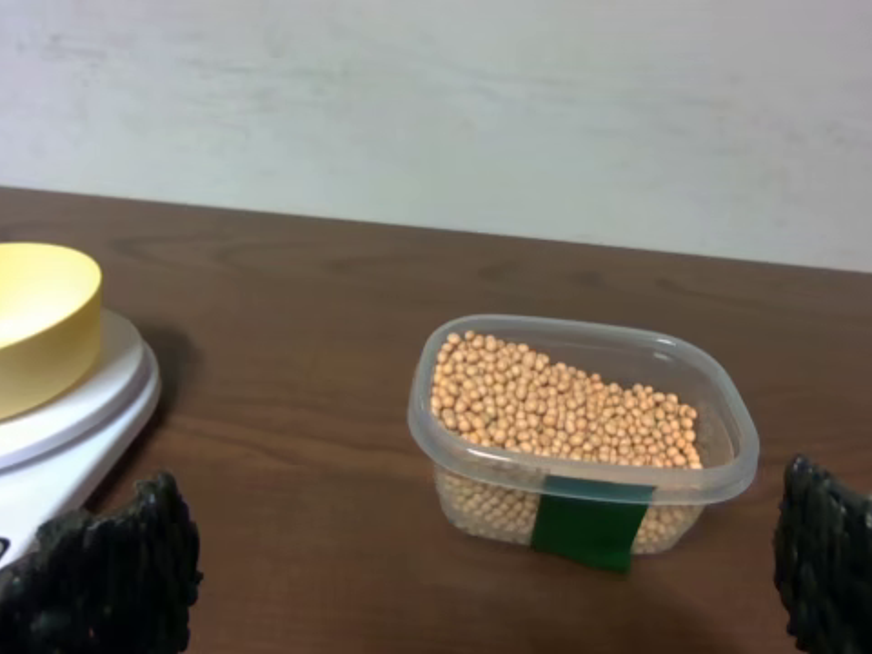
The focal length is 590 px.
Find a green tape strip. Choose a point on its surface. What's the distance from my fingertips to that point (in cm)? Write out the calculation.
Where the fingertips would meet: pixel (470, 540), depth ≈ 9.5 cm
Green tape strip: pixel (584, 527), depth ≈ 26.9 cm
Forward = object depth - fingertip depth = 26.9 - 9.5 = 17.4 cm
Right of the fingertips ≈ 5.1 cm
Down from the fingertips ≈ 5.9 cm
Distance = √(forward² + right² + down²) = √(17.4² + 5.1² + 5.9²) = 19.1 cm
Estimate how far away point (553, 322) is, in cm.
33.3
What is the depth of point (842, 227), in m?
0.617
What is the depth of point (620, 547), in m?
0.277
